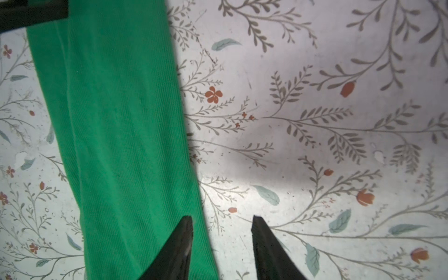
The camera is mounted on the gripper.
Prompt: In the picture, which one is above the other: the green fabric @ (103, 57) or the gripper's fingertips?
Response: In the picture, the green fabric @ (103, 57) is above the gripper's fingertips.

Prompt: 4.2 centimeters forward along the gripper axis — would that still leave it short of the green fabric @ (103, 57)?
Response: yes

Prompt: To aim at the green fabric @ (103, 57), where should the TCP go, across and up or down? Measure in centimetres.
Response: Aligning the claw with the green fabric @ (103, 57) in the gripper's frame takes 10.8 centimeters left and 8.3 centimeters up.

